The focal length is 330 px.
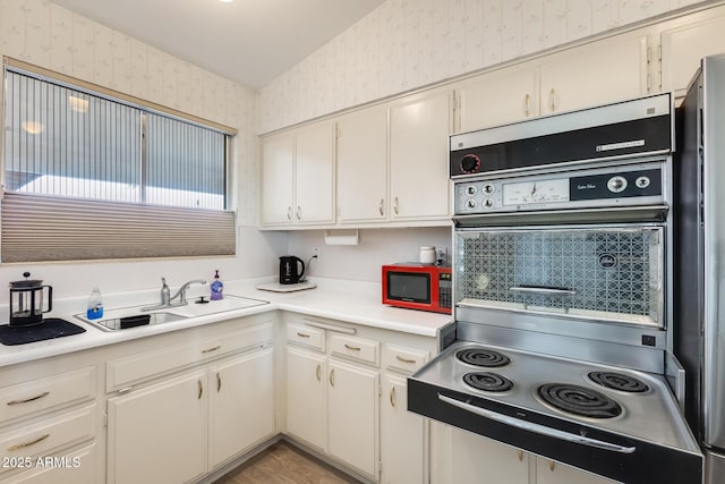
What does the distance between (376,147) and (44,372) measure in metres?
2.00

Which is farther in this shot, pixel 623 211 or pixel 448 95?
pixel 448 95

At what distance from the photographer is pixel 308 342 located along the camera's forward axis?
209cm

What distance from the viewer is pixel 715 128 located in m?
0.91

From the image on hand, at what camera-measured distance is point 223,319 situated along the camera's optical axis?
1.91m

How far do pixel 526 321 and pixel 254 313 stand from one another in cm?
154

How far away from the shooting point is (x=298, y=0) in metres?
2.06

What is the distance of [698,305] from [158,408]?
221 centimetres

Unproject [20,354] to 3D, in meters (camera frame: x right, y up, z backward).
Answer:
(-1.29, -0.42, -1.25)

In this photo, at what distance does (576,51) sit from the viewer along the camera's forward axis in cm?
157

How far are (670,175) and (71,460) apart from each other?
8.58 feet

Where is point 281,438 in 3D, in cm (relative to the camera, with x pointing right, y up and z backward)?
(-57, -138, -234)

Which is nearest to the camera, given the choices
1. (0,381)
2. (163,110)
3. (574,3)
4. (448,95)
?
(0,381)

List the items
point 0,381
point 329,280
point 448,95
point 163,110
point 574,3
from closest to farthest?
point 0,381 → point 574,3 → point 448,95 → point 163,110 → point 329,280

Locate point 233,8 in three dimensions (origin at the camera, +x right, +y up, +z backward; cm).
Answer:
(-79, 144, -204)

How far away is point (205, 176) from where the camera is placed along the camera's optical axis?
8.89 feet

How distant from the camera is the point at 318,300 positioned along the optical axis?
232cm

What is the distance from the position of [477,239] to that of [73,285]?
2.28 m

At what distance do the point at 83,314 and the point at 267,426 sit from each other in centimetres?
129

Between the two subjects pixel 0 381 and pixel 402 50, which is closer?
pixel 0 381

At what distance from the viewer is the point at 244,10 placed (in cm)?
207

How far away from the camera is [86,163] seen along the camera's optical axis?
6.61 ft

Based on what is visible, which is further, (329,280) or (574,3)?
(329,280)
